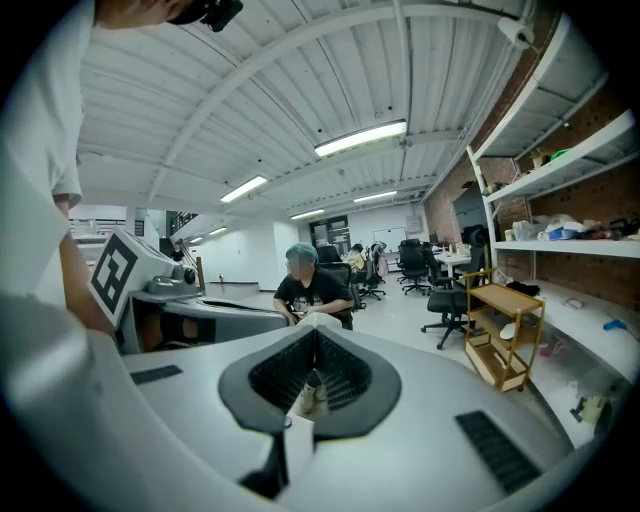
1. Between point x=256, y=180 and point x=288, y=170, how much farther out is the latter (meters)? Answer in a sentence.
Point x=288, y=170 is 0.56 metres farther back.
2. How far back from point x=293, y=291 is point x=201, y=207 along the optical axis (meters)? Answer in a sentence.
The gap is 2.29 metres.
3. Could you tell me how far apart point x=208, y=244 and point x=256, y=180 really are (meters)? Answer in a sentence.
They're about 4.56 metres apart.
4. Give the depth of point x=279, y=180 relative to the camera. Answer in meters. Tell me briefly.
Somewhere near 3.04 metres.
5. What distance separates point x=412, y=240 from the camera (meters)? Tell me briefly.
3.29 metres.
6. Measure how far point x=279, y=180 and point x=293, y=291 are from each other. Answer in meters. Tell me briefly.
About 2.73 metres apart.
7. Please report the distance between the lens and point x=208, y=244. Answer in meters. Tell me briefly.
Estimated at 5.27 metres.
